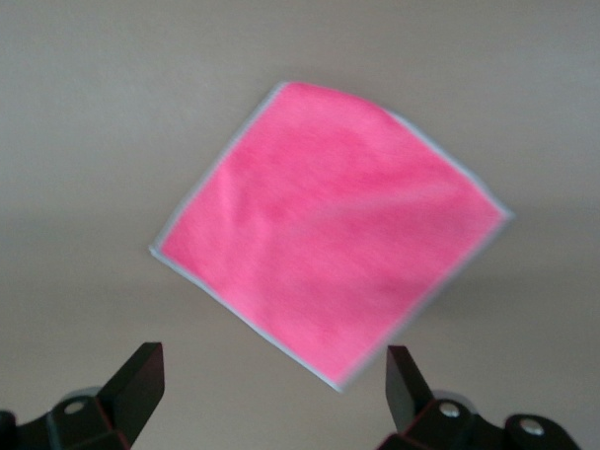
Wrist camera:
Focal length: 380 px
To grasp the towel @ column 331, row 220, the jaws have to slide right.
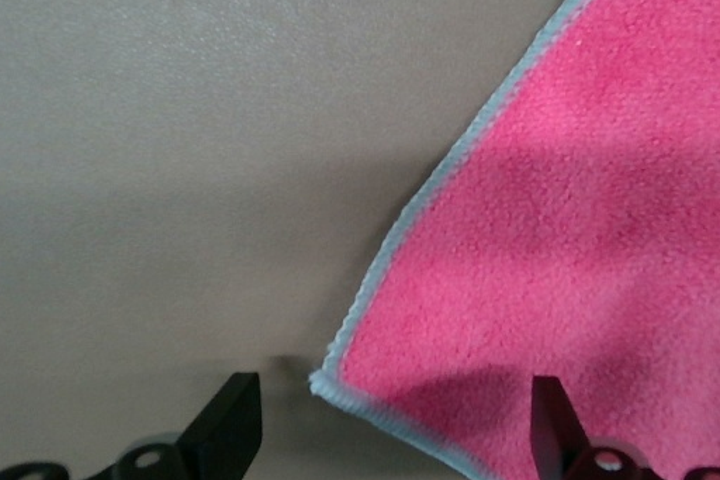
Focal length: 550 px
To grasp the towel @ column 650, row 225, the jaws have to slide right.
